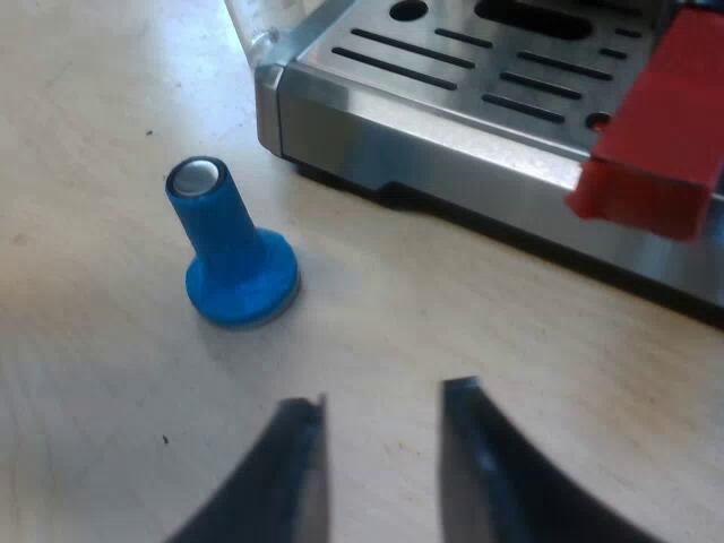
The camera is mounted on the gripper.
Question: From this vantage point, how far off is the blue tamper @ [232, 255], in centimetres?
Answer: I'd say 28.6 centimetres.

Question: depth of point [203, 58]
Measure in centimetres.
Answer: Estimated at 43.3 centimetres.

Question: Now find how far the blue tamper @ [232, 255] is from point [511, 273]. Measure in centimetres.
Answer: About 12.1 centimetres.

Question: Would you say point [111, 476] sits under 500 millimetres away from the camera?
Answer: yes

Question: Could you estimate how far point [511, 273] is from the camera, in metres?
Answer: About 0.304 metres from the camera.

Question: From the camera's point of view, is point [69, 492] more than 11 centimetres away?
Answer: yes

